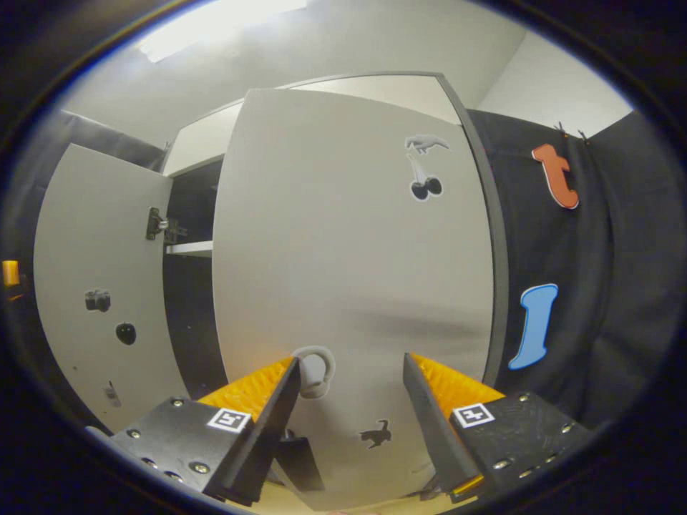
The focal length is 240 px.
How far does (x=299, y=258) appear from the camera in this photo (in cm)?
15.7

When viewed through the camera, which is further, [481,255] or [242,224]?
[481,255]

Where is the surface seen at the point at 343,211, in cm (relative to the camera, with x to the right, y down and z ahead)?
(0.0, -3.9, 16.8)

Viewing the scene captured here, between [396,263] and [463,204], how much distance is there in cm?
10.7

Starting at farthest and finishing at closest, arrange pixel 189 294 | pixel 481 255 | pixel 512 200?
pixel 512 200 → pixel 189 294 → pixel 481 255

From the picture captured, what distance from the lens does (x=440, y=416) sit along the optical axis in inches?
2.72

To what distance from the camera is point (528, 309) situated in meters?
0.49

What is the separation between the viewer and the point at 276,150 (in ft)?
0.53

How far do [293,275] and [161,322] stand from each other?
34.1cm

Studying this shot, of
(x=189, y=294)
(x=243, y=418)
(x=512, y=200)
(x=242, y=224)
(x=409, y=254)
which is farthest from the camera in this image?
(x=512, y=200)

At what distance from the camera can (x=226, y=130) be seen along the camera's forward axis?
0.959 feet

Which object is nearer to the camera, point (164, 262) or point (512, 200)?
point (164, 262)

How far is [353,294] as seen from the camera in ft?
0.53

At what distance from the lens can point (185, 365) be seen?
0.33 m

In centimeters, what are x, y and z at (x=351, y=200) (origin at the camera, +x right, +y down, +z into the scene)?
(0.6, -4.9, 17.0)

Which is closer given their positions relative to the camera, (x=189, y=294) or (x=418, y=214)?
(x=418, y=214)

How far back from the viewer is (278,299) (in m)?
0.15

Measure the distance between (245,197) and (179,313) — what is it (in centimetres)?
35.6

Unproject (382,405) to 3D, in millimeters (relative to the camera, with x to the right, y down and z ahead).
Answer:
(32, 142, 155)

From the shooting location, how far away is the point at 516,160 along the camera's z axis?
0.50 metres

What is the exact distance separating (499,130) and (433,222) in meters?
0.70

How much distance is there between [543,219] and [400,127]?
596mm
